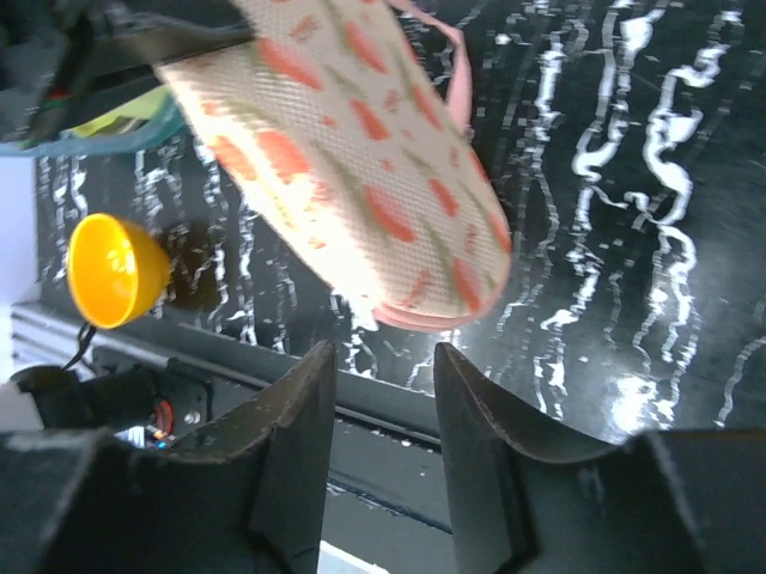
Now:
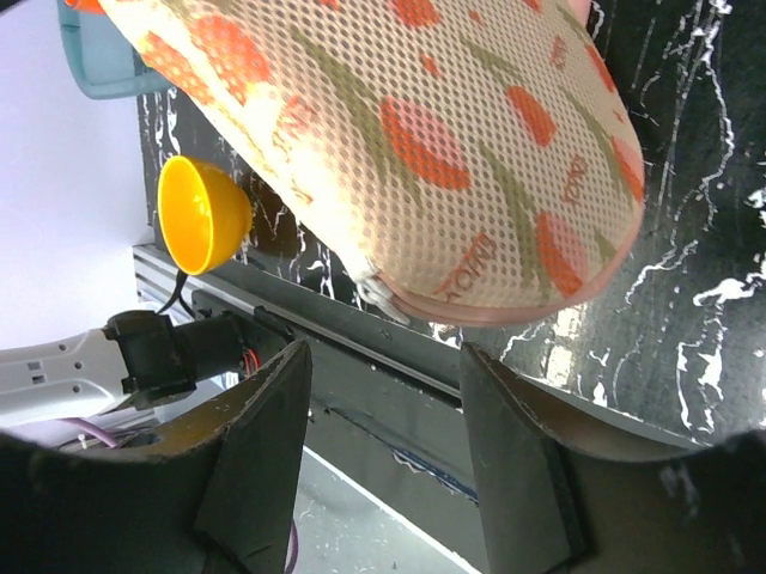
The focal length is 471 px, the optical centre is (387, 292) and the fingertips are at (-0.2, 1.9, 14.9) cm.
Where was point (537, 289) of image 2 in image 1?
[457, 306]
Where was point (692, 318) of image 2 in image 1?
[542, 339]
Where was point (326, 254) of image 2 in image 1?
[249, 304]
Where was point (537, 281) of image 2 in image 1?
[457, 301]
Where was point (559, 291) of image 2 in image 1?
[469, 307]
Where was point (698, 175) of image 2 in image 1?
[536, 240]
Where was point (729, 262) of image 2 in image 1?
[561, 298]
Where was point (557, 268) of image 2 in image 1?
[466, 293]
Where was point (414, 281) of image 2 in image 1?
[389, 297]
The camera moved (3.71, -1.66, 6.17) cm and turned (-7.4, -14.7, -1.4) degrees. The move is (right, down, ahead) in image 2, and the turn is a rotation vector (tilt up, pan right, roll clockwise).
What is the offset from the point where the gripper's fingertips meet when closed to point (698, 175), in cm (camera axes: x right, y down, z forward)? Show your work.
Match in image 1: (536, 240)
Lens distortion: small
With the camera's turn undone = (536, 240) rotated by (7.4, 14.7, 1.4) degrees = (693, 172)
Parallax in x = 693 - 698 = -5 px, too small to triangulate
Depth ≈ 20.8 cm
Right of the camera ≈ 13.9 cm
Down from the camera ≈ -5.3 cm
Offset = (right, down, depth) - fingertips = (13.9, -5.3, 20.8) - (-0.2, 1.9, 14.9) = (14.1, -7.2, 5.9) cm
Would closing now pinch that exact spot? no
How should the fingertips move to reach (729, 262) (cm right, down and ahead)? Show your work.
Match in image 1: (561, 298)
Lens distortion: small
With the camera's turn undone = (561, 298) rotated by (7.4, 14.7, 1.4) degrees = (719, 240)
Parallax in y = 240 - 262 = -22 px
Pixels from centre = 240 - 292 = -52 px
Depth = (focal length * move down - pixels from centre * move ahead) / parallax = (471 * (-1.66) - (-52) * 6.17) / (-22) = (-781.86 - (-320.84)) / (-22) = -461.02 / (-22) = 21.0 cm
Right of the camera ≈ 15.5 cm
Down from the camera ≈ -1.3 cm
Offset = (right, down, depth) - fingertips = (15.5, -1.3, 21.0) - (-0.2, 1.9, 14.9) = (15.7, -3.2, 6.1) cm
Would closing now pinch that exact spot? no
